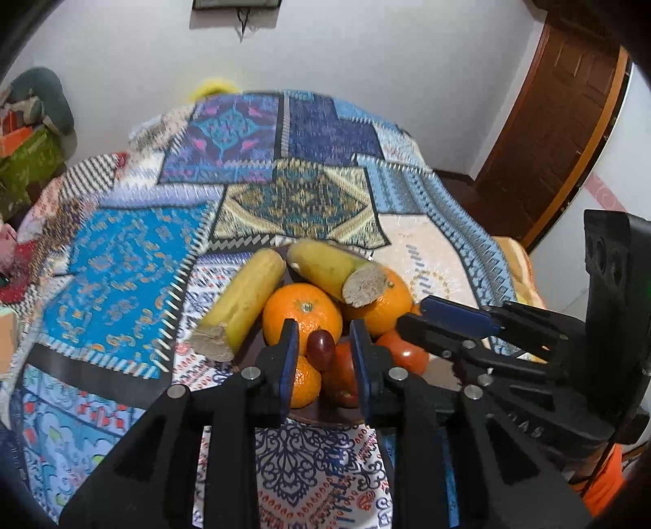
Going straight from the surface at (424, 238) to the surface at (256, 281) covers 10.0 inches.
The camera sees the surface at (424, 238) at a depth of 13.4 inches.
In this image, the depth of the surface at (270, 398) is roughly 2.8 inches.
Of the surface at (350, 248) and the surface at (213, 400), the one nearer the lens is the surface at (213, 400).
